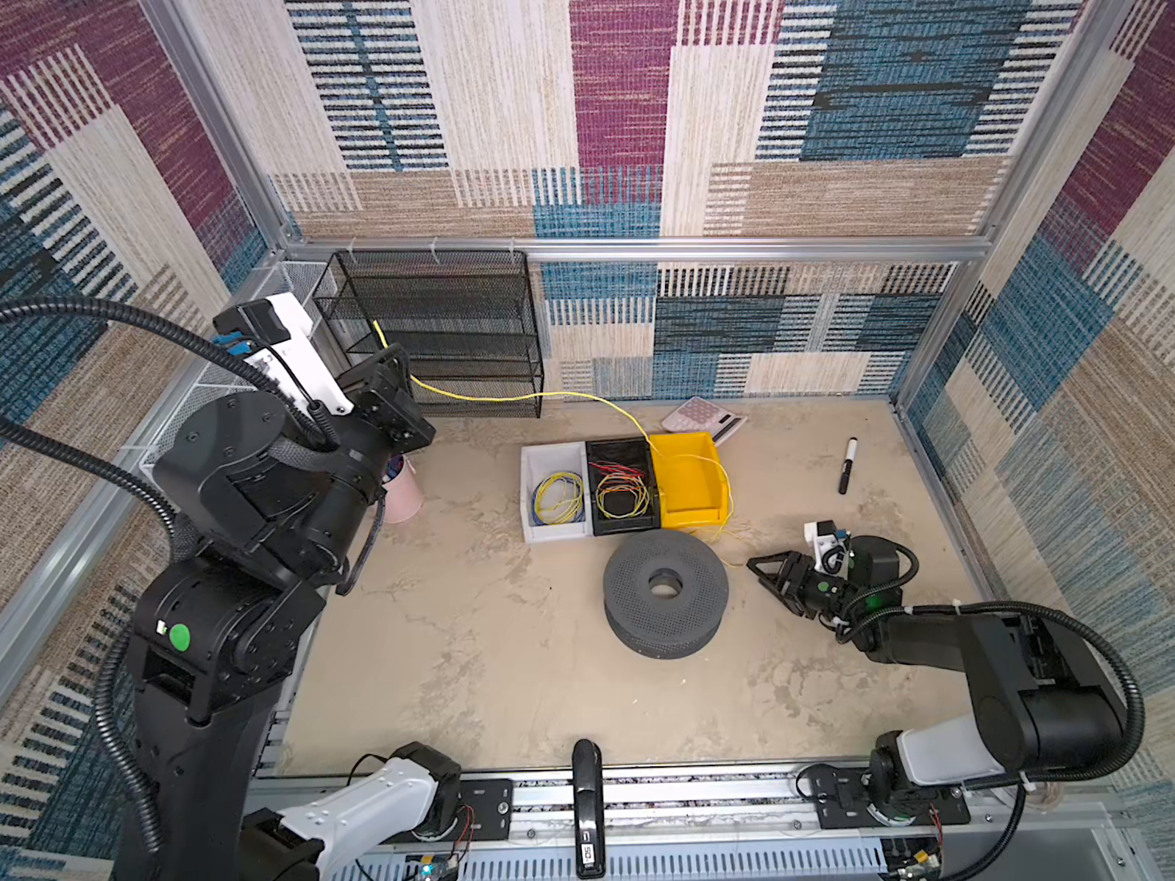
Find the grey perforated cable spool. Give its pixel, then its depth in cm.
(687, 620), 84.9 cm
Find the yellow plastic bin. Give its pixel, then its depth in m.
(685, 496), 1.067 m
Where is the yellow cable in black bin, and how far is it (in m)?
(641, 496), 1.033 m
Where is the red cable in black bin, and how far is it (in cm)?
(621, 471), 100.8 cm
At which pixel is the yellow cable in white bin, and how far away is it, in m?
(559, 500), 1.010 m
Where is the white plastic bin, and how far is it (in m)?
(555, 493), 1.057 m
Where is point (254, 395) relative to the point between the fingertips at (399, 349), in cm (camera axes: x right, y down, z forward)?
-1.5, 5.9, -17.3
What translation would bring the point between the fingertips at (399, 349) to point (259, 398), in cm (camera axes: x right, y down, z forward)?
-1.1, 6.2, -17.5
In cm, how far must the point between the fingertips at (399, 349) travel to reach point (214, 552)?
21.6
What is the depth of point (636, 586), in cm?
88.4
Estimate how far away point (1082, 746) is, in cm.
44.1
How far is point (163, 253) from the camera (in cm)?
71.6
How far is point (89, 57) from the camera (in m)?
0.614
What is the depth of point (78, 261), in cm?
59.4
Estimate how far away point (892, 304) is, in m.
1.102
